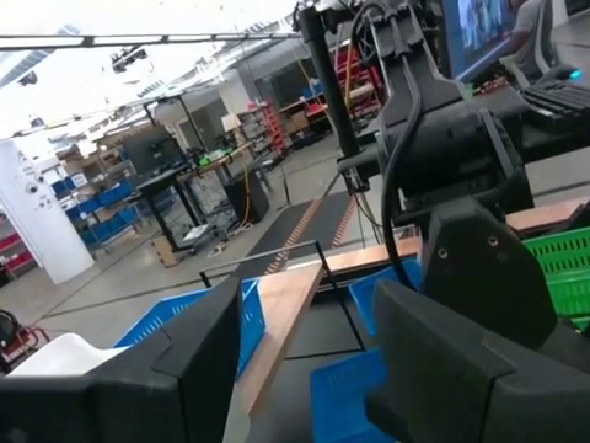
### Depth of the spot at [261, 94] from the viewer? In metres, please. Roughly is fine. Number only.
4.84

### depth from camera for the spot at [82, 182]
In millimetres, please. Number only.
4688

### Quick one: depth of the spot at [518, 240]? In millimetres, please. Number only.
212

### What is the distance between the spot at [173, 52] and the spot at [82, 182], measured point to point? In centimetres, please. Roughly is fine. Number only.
191

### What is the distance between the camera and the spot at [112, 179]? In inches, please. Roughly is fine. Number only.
187

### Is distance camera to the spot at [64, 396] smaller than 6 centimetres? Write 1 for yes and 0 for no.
1

